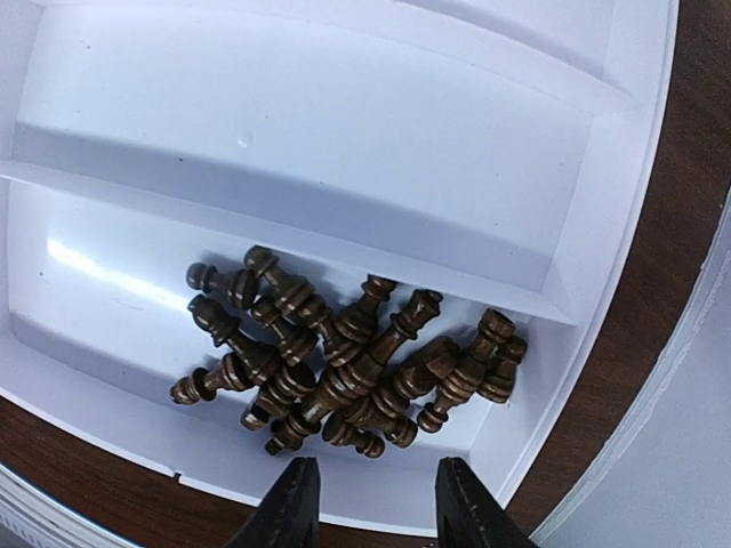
the surface at (495,42) depth (from camera) (cm) = 10.5
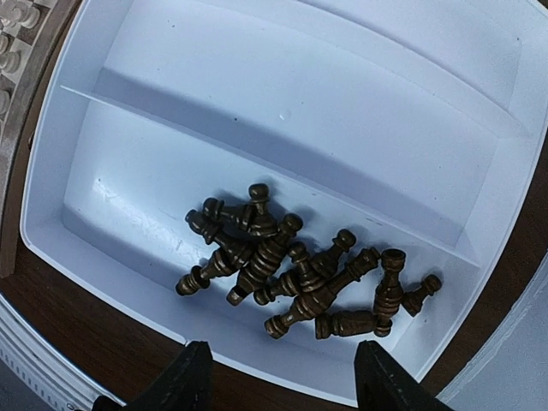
the surface at (362,379) depth (from camera) (cm) = 8.8
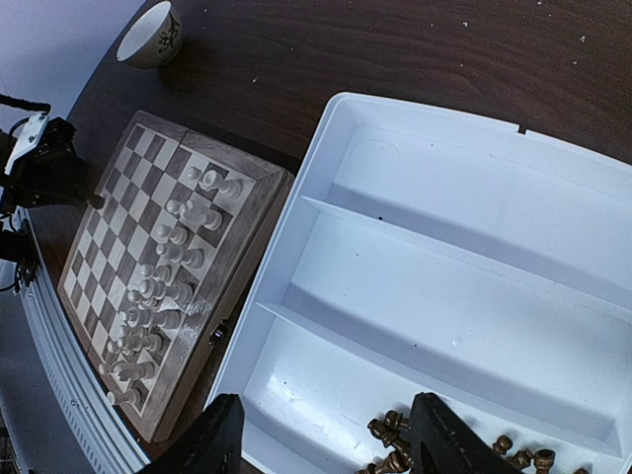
the surface at (600,292) depth (from camera) (cm) = 16.1
